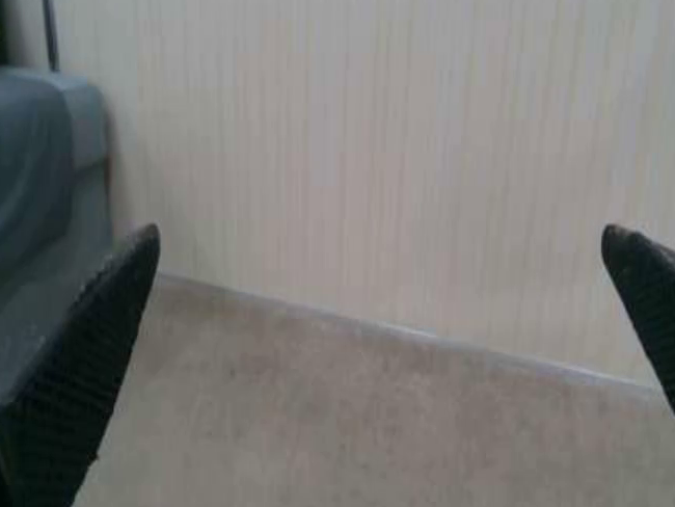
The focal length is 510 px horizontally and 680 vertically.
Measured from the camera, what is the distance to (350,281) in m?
0.900

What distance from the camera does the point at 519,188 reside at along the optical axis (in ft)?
2.481

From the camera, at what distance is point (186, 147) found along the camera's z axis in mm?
925

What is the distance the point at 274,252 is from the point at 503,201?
40.6cm

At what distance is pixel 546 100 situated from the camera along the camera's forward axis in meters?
0.706

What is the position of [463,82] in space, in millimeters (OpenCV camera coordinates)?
(184, -187, 735)

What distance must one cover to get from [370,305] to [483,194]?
0.249 m

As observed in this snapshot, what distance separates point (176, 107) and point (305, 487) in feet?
1.831

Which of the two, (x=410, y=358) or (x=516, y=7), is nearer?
(x=516, y=7)

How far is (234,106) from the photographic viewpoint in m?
0.869

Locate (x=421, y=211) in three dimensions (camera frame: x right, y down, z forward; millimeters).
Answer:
(135, -50, 817)

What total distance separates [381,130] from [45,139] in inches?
20.86

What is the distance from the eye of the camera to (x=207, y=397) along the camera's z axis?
0.746m

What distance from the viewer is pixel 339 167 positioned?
0.840 m

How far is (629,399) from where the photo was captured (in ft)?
2.542

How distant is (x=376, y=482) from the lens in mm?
633

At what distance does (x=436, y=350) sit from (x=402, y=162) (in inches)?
9.69

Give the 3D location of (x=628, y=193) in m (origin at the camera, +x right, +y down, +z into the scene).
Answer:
(0.410, -0.063, 0.708)

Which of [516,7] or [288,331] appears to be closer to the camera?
[516,7]

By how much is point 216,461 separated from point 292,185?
37.5 centimetres
